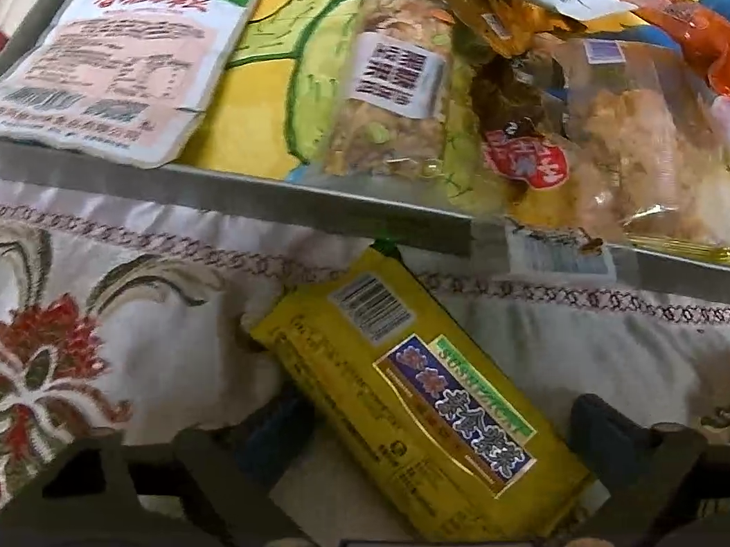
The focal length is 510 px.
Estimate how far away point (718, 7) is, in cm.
23.7
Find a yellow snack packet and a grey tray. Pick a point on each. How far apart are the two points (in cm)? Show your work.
Yellow snack packet: at (416, 399), depth ~ 13.7 cm
Grey tray: at (311, 202), depth ~ 15.0 cm
Gap in the image plane ~ 6.4 cm
Depth gap = 15.0 - 13.7 = 1.3 cm
Total distance = sqrt(gap in the image plane**2 + depth gap**2) = sqrt(6.4**2 + 1.3**2) = 6.5 cm
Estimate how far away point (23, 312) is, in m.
0.125
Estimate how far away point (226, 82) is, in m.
0.190
